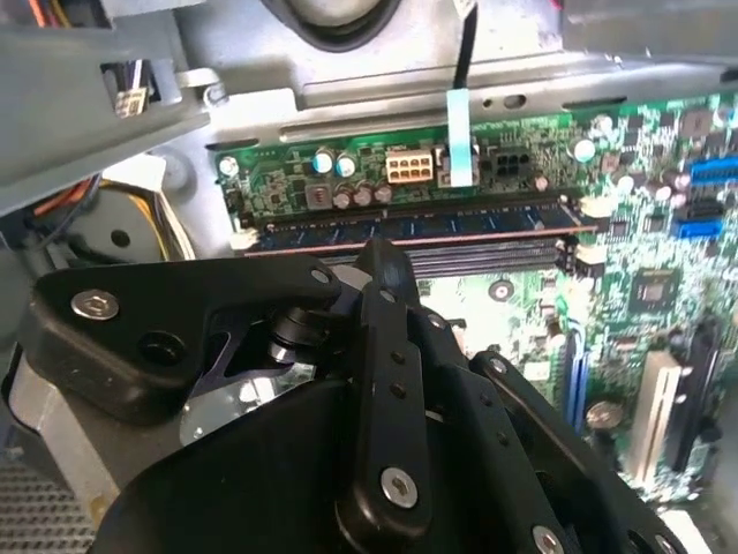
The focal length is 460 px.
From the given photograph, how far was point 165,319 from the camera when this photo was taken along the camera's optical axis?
74 millimetres

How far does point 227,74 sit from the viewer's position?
0.640 feet

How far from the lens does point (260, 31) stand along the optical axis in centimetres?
18.7

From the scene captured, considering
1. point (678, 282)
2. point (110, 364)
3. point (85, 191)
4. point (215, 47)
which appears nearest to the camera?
point (110, 364)

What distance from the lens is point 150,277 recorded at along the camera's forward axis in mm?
81

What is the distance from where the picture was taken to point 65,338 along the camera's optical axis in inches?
2.46

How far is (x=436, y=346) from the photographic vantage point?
0.11m

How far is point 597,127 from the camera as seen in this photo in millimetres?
181

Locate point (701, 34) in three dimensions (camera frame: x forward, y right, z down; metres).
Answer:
(0.097, 0.072, -0.052)

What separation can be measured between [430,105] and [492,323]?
0.11 m

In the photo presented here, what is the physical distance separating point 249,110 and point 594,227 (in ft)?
0.48

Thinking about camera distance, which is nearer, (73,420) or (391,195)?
(73,420)

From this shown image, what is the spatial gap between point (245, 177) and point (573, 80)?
14.5 cm

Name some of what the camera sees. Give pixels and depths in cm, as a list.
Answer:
- ram (415, 223): 18.6 cm

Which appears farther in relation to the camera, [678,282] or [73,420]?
[678,282]

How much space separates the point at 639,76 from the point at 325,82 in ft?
0.42

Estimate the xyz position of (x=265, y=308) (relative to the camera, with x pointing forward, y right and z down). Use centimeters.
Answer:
(9.7, -2.2, 0.7)

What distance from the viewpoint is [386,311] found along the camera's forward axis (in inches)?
4.50
